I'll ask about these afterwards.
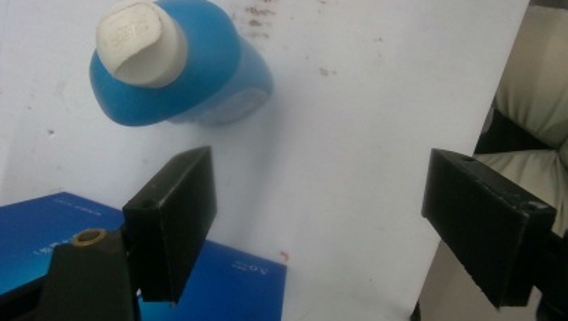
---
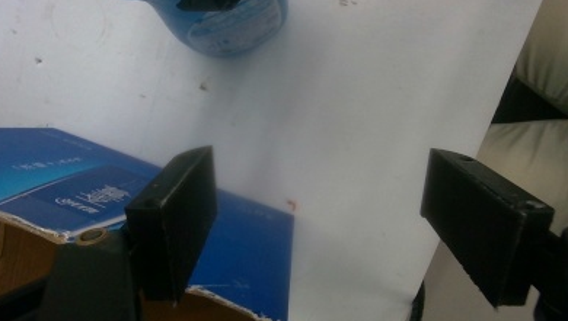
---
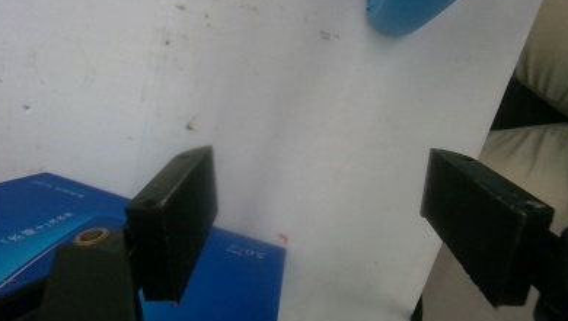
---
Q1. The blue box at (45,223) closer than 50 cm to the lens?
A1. yep

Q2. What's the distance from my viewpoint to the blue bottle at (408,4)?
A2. 19.1 cm

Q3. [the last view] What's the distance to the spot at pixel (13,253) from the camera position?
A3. 18.6 cm

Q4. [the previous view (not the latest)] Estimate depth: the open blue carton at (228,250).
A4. 18.8 cm

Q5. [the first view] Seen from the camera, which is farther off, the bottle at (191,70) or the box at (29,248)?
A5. the box

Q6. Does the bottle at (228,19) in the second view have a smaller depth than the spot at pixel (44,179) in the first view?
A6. yep

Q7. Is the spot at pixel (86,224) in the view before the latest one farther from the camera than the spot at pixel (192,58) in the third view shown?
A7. nope

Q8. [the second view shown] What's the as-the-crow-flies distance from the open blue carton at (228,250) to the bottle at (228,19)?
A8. 13.7 cm

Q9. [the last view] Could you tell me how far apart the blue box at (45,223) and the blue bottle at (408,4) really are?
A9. 28.3 cm

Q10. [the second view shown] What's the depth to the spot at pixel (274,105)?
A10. 28.6 cm

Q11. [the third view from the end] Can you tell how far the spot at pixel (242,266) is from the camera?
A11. 29.2 cm

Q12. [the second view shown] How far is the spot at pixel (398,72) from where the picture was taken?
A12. 27.8 cm

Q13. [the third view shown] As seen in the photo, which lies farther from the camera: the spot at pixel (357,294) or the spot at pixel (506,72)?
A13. the spot at pixel (357,294)

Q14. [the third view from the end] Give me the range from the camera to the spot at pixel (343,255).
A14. 32.1 cm

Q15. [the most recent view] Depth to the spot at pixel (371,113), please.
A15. 27.6 cm

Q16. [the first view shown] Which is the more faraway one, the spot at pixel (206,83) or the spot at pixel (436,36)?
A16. the spot at pixel (436,36)

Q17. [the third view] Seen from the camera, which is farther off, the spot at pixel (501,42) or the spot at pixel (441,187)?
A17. the spot at pixel (501,42)

